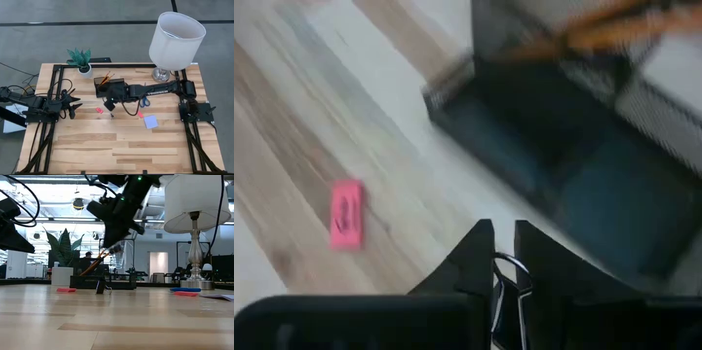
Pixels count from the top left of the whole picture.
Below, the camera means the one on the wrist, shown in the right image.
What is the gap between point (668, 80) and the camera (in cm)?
26.3

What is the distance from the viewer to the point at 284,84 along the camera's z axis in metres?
0.271

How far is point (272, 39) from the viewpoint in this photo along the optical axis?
0.285m

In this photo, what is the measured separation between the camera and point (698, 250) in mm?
219

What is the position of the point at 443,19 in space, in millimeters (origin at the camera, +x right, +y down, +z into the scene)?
(-22, -141, 287)

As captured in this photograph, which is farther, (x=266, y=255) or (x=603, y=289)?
(x=266, y=255)

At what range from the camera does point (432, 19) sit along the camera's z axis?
28.8 cm

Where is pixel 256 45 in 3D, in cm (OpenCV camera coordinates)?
(-18.9, -11.6, 28.4)

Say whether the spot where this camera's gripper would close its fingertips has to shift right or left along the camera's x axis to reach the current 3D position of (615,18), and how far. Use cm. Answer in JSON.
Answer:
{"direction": "right", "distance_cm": 6.7}

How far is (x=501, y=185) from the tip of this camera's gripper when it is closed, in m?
0.130

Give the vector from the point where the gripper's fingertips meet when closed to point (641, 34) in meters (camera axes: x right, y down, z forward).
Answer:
(0.074, -0.090, 0.048)

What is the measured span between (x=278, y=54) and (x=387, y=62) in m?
0.098

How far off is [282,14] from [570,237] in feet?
1.047

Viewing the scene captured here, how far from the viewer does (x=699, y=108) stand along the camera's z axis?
0.253 m

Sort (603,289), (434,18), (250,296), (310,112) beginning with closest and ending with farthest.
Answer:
(603,289) → (250,296) → (310,112) → (434,18)

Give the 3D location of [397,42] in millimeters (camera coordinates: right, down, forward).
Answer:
(-62, -118, 281)

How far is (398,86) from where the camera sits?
267 mm

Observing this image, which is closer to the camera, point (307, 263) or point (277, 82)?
point (307, 263)

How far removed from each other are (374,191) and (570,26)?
17.5cm

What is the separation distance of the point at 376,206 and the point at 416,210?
30mm

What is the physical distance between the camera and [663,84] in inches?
10.30

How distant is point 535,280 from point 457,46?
246 mm

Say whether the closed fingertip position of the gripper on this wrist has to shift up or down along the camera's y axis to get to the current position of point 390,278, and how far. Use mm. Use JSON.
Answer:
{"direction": "down", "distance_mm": 53}

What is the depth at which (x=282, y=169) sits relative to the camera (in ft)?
0.810

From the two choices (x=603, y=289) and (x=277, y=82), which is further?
(x=277, y=82)

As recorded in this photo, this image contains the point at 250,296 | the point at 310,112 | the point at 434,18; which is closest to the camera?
the point at 250,296

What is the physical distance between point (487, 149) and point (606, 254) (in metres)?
0.113
